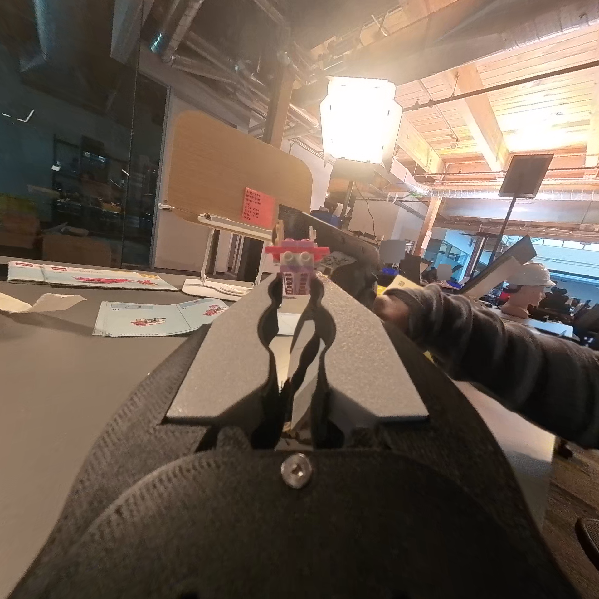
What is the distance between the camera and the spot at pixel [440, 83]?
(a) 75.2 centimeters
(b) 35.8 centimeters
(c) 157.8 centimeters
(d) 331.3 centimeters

(d) 331.3 centimeters

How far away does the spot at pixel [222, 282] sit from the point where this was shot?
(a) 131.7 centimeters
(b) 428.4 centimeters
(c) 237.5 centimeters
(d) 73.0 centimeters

(d) 73.0 centimeters

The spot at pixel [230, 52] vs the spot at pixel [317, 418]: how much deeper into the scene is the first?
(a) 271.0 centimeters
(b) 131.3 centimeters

(a) 271.0 centimeters

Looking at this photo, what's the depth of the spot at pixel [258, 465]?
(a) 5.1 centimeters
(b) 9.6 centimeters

(a) 5.1 centimeters

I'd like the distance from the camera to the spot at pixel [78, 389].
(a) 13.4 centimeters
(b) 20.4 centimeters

(b) 20.4 centimeters

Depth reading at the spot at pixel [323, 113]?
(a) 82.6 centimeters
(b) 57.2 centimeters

(a) 82.6 centimeters

